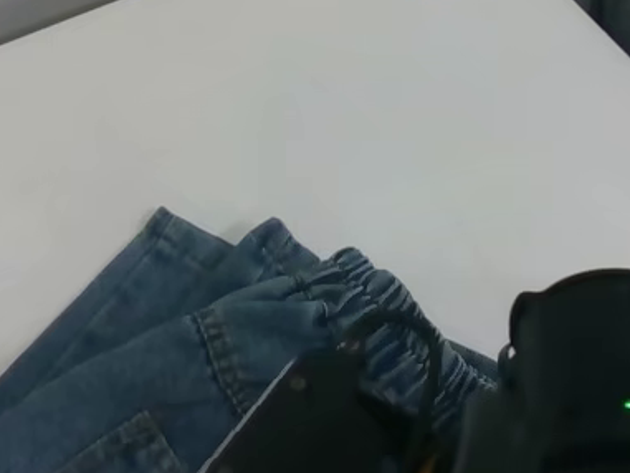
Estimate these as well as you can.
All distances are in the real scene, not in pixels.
Q: how far the spot at pixel column 310, row 247 from the spot at pixel column 242, row 204
Reply in plain English.
A: As the crow flies, the spot at pixel column 310, row 247 to the spot at pixel column 242, row 204 is 4.3 cm.
Q: The spot at pixel column 407, row 195: how much farther than the spot at pixel column 123, row 265? Reply in plain English.
A: Along the depth axis, the spot at pixel column 407, row 195 lies beyond the spot at pixel column 123, row 265 by 7.6 cm.
Q: Say which is nearer to the lens: the spot at pixel column 109, row 301 or the spot at pixel column 248, row 60. Reply in plain English.
A: Between the spot at pixel column 248, row 60 and the spot at pixel column 109, row 301, the nearer to the camera turns out to be the spot at pixel column 109, row 301.
Q: What is the distance between the camera and the spot at pixel column 310, row 247? Reply in plain English.
A: The depth of the spot at pixel column 310, row 247 is 54.0 cm.
Q: How much distance separates the camera from the spot at pixel column 468, row 182? Reply in plain English.
A: The z-distance from the camera to the spot at pixel column 468, row 182 is 59.7 cm.
Q: What distance is the spot at pixel column 242, row 204 from the camera at? Reply in plain English.
A: The spot at pixel column 242, row 204 appears at a camera distance of 54.5 cm.
Q: What's the spatial distance between the spot at pixel column 407, row 195 and the spot at pixel column 109, row 301? Reply in plain English.
A: The Euclidean distance from the spot at pixel column 407, row 195 to the spot at pixel column 109, row 301 measures 18.2 cm.
